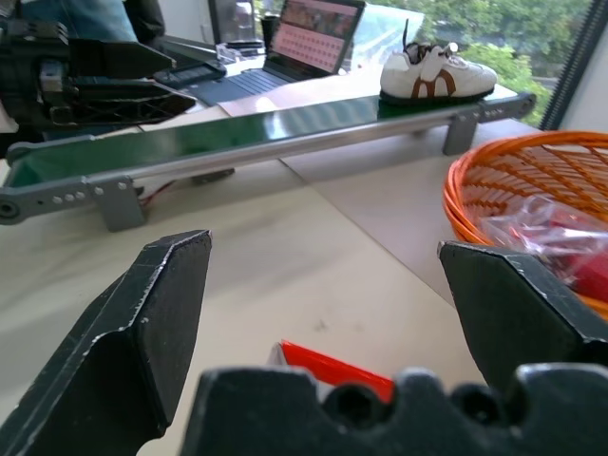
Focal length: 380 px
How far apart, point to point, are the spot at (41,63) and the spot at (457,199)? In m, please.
about 0.348 meters

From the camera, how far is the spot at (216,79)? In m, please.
about 0.985 meters

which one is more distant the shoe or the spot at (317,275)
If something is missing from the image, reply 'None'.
the shoe

